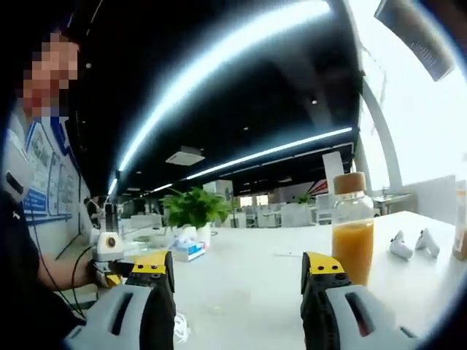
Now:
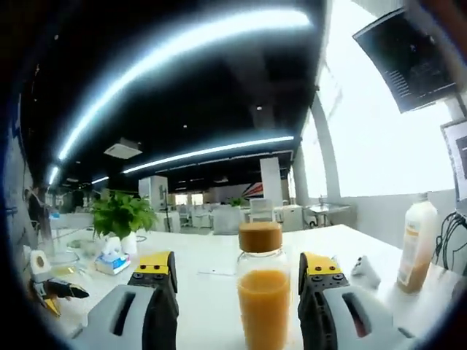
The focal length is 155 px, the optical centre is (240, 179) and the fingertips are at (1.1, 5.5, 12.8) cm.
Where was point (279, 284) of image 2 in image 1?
[364, 224]
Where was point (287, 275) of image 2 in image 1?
[370, 217]
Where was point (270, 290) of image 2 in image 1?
[356, 229]
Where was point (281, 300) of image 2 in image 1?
[366, 240]
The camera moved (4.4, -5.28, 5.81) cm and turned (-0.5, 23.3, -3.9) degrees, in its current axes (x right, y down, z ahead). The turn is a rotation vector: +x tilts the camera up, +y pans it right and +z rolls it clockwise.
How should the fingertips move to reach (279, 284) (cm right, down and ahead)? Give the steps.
In image 1: (364, 224)
Lens distortion: too large to triangulate
Depth by eye: about 13.6 cm
Right of the camera: about 4.1 cm
Down from the camera: about 11.5 cm
From the fingertips = (right, down, depth) - fingertips = (4.1, 11.5, 13.6) - (1.1, 5.5, 12.8) = (3.0, 6.0, 0.8) cm
If I closed now, would that point be between the fingertips? no
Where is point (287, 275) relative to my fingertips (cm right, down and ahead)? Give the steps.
In image 1: (370, 217)
Lens distortion: too large to triangulate
Depth by eye: about 14.6 cm
Right of the camera: about 5.4 cm
Down from the camera: about 11.1 cm
From the fingertips = (right, down, depth) - fingertips = (5.4, 11.1, 14.6) - (1.1, 5.5, 12.8) = (4.3, 5.6, 1.8) cm
If I closed now, would that point be between the fingertips? no
